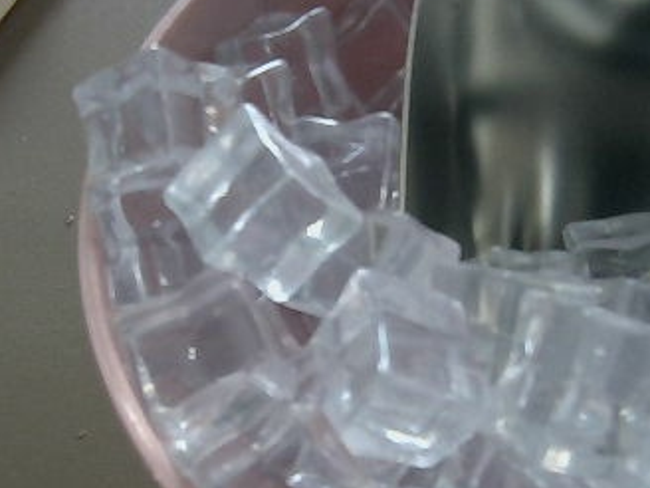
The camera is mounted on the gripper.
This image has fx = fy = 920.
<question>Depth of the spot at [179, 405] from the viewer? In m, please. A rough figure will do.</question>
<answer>Roughly 0.16 m</answer>
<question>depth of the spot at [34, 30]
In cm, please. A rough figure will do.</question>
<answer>Roughly 34 cm</answer>
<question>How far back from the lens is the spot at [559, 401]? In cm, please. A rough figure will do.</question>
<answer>Roughly 17 cm</answer>
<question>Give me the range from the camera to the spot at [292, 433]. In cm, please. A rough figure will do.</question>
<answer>Roughly 16 cm</answer>
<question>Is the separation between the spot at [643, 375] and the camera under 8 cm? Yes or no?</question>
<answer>No</answer>
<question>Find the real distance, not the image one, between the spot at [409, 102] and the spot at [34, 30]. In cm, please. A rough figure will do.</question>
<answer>Roughly 20 cm</answer>
